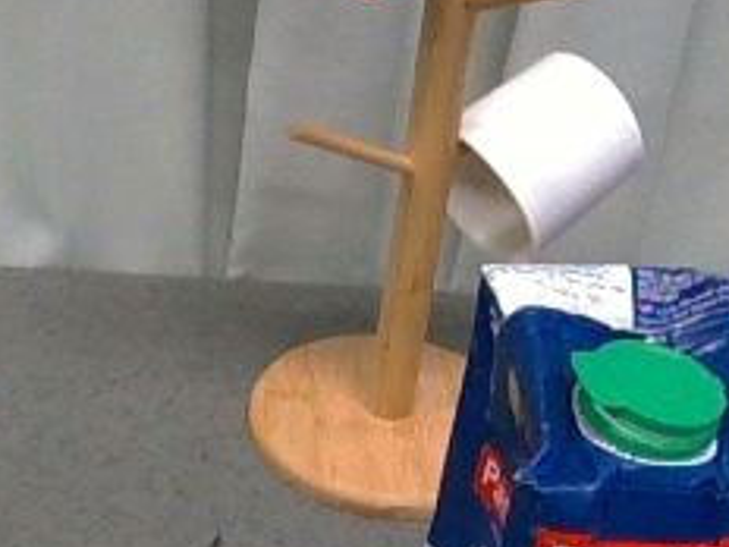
Q1. Scanned at equal distance, which of the white cup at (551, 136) or the green cap at (648, 403) would fill more pixels of a time-of-flight sensor's image?
A1. the white cup

Q2. Setting something down next to the green cap at (648, 403) but not between the wooden mug tree and the green cap at (648, 403), which side of the green cap at (648, 403) should it go, left or right?
A2. right

Q3. If the gripper were lined up over the white cup but meant to reach the wooden mug tree, which way should it shift in the image, left or right?
A3. left

Q4. Moving the green cap at (648, 403) the least distance sideways to touch a side border, which border, right or left, would it touch?
A4. right

Q5. Looking from the bottom of the picture upward, is the green cap at (648, 403) seen earlier than the white cup?
A5. yes

Q6. If a torch held at the camera lights two identical objects, which ends up lit more strongly, the wooden mug tree or the green cap at (648, 403)?
A6. the green cap

